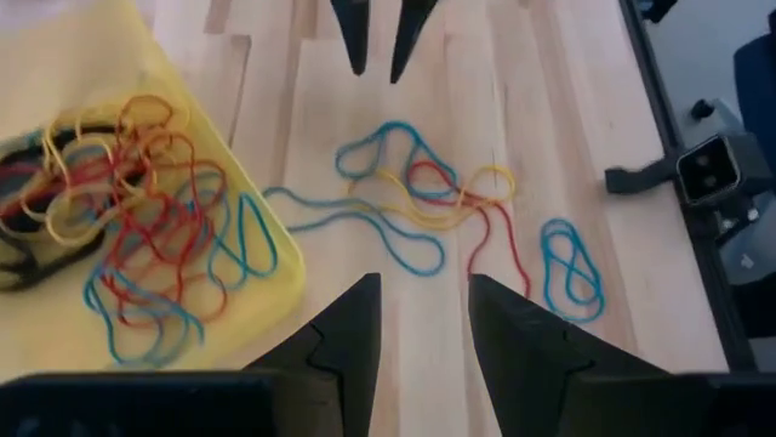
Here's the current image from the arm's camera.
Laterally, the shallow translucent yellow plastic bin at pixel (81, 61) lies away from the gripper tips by 27 centimeters to the left.
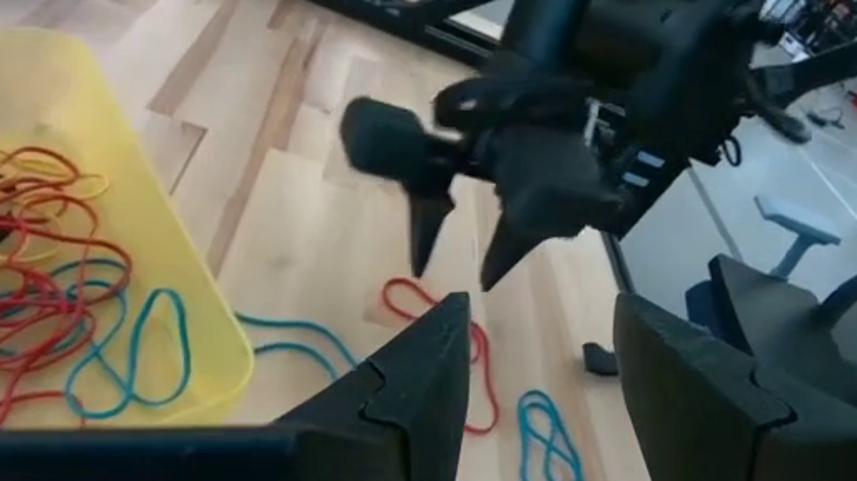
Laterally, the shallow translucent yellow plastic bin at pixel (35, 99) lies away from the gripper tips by 30 centimeters to the left.
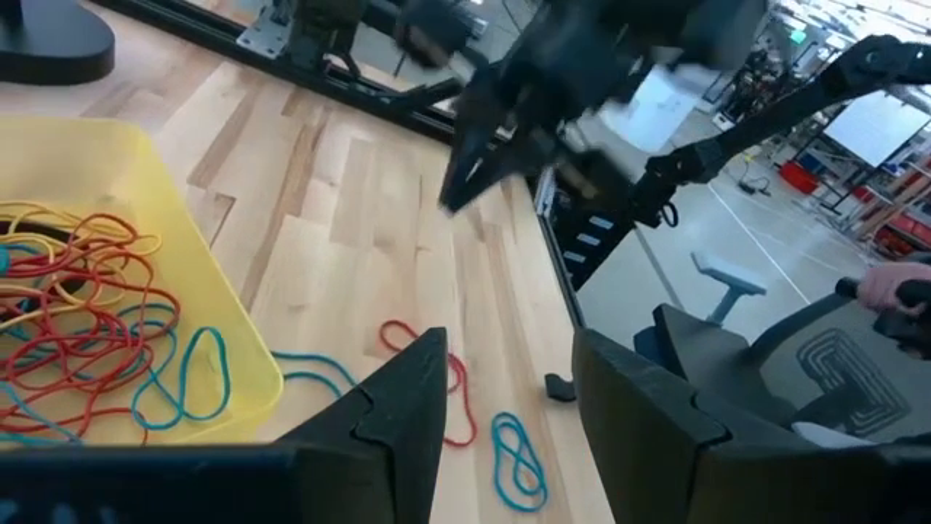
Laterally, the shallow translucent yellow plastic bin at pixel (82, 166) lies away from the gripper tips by 30 centimeters to the left.
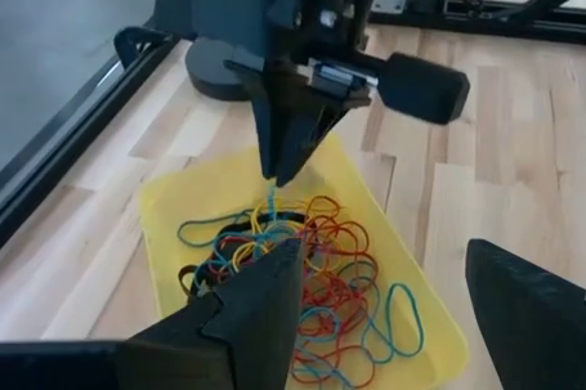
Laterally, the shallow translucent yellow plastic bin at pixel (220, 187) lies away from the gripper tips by 14 centimeters to the left.
